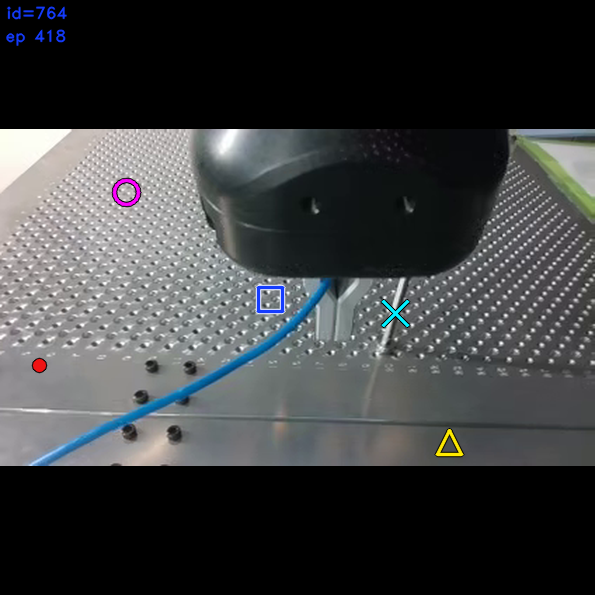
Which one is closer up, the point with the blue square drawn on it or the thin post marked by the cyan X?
thin post marked by the cyan X
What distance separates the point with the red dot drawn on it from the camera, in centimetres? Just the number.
33.9
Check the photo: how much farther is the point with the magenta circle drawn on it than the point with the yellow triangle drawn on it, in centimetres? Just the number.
25.1
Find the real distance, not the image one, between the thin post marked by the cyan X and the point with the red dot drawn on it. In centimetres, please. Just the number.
28.9
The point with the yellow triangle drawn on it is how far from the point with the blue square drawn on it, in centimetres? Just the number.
20.7
